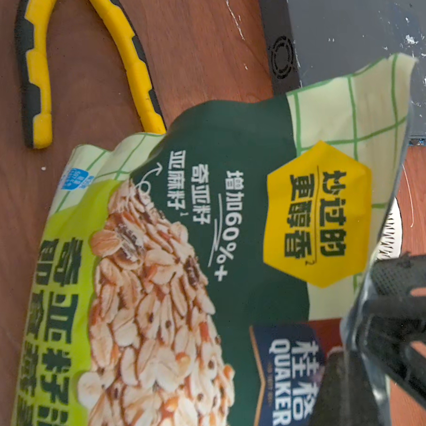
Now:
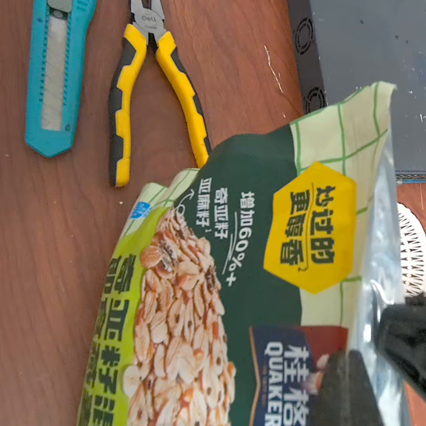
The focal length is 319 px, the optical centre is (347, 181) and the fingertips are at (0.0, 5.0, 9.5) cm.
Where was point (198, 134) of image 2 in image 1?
[141, 85]
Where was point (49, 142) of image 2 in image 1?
out of view
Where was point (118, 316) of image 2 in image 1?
[63, 314]
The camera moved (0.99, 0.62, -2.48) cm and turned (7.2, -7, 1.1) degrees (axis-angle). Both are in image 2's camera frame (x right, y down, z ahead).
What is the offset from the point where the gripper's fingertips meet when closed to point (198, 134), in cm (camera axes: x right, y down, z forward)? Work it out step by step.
In image 1: (141, 85)
Lens distortion: small
Corrected for the turn = (141, 85) rotated by (-7.2, 7, -1.1) degrees = (196, 135)
Disparity in x = 196 - 198 = -2 px, too small to triangulate
Estimated depth ~ 27.5 cm
Right of the camera ~ -12.9 cm
Down from the camera ~ -3.8 cm
From the fingertips = (right, down, depth) - fingertips = (-12.9, -3.8, 27.5) - (0.0, 5.0, 9.5) = (-12.9, -8.8, 18.0) cm
Between the fingers? no
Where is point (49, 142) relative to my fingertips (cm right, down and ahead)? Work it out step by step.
In image 1: out of view, so can't triangulate
Estimated depth ~ 21.5 cm
Right of the camera ~ -20.2 cm
Down from the camera ~ -2.5 cm
From the fingertips = (right, down, depth) - fingertips = (-20.2, -2.5, 21.5) - (0.0, 5.0, 9.5) = (-20.2, -7.5, 12.0) cm
Between the fingers? no
